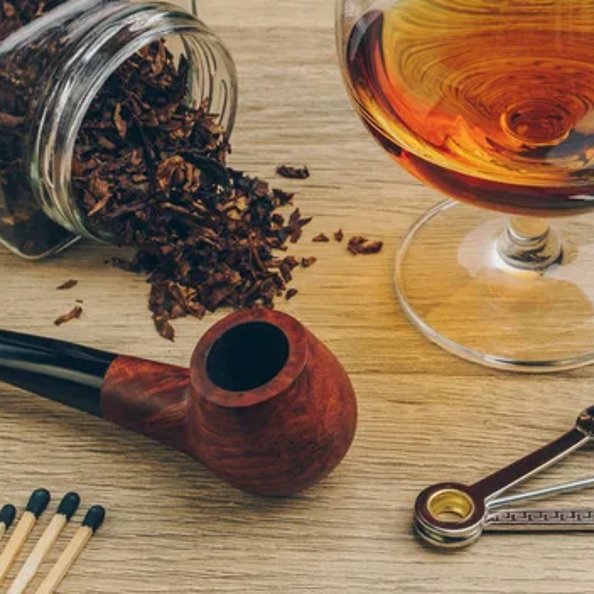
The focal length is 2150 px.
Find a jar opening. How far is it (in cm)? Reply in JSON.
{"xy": [122, 103], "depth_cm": 60.1}
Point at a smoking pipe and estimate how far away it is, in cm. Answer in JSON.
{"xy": [193, 410], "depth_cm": 52.2}
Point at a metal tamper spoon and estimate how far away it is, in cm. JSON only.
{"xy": [475, 500], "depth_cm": 53.0}
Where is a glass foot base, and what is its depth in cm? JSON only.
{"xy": [527, 299], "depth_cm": 58.9}
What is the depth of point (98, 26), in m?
0.589
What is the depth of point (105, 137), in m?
0.601
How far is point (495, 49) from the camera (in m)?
0.550
